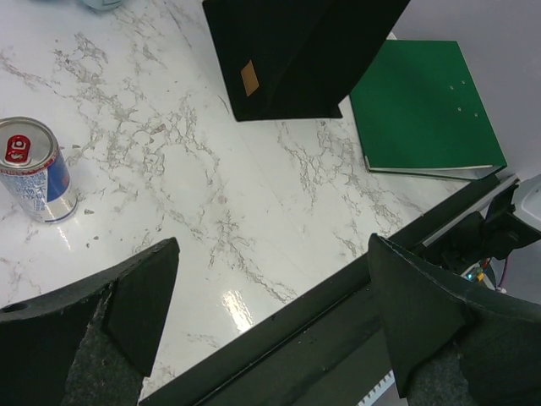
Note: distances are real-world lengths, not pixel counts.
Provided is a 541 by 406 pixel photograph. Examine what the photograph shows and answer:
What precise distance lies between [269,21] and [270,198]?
0.24 meters

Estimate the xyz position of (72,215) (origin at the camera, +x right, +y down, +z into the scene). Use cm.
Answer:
(-23.8, 1.3, 38.5)

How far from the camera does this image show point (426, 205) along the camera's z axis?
2.018 ft

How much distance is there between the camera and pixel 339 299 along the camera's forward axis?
0.48m

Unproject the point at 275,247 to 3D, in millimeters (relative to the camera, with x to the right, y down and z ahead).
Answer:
(0, 61, 467)

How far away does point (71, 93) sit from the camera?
43.9 cm

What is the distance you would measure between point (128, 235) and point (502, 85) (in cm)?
80.0

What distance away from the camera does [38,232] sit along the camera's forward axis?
366mm

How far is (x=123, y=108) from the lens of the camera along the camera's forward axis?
45.9 cm

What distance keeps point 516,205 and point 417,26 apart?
1.839ft

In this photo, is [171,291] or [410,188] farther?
[410,188]

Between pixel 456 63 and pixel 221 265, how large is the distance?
0.66 meters

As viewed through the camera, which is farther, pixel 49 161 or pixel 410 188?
pixel 410 188

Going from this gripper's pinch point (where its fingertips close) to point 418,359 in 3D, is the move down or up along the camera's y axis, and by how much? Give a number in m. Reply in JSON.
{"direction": "down", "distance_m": 0.027}

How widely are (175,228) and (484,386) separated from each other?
0.40 m

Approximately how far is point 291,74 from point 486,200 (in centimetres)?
49.1

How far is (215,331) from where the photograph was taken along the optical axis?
1.303 feet

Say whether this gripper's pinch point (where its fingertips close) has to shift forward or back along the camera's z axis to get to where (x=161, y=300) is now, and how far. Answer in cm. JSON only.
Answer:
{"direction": "back", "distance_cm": 2.2}

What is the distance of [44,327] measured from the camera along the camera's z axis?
6.4cm

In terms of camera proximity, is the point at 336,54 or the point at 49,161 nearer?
the point at 49,161

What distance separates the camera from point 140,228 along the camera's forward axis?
0.41 m

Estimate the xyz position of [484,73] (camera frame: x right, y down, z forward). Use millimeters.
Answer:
(469, -293, 732)

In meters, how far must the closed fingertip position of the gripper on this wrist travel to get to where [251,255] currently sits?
0.31

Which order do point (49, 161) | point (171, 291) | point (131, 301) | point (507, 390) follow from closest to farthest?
point (507, 390), point (131, 301), point (171, 291), point (49, 161)

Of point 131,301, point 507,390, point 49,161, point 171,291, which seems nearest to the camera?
point 507,390

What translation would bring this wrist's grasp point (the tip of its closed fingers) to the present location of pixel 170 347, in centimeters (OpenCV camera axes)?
(-11.7, 14.4, 22.4)

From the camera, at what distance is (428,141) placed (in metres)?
0.62
